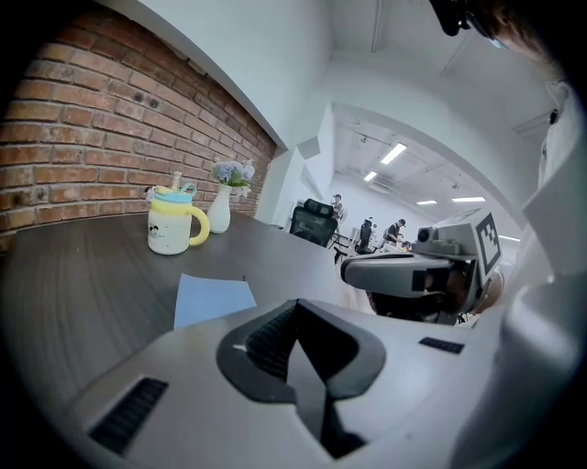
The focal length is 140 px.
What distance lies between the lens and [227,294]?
26.2 cm

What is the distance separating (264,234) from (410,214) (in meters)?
6.308

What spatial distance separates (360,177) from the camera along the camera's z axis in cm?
491.5

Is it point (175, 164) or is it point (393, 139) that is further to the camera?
point (393, 139)

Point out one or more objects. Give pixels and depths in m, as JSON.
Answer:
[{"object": "blue slab", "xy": [212, 299], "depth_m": 0.232}]

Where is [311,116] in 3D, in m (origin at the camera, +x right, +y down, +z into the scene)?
(0.166, -1.159, 1.108)

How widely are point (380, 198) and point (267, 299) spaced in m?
5.934

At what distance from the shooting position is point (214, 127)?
0.579 m

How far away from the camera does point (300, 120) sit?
3.726 feet

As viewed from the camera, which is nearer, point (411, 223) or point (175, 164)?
point (175, 164)

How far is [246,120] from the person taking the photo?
0.753m

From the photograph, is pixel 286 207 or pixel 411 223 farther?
pixel 411 223

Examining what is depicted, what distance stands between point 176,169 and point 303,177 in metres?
2.187

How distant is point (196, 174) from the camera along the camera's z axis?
626 mm

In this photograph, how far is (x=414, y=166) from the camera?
3100mm

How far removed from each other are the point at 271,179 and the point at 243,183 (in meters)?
0.856

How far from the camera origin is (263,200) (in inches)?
53.88

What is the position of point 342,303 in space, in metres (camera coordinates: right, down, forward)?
(0.626, 0.907, 1.635)
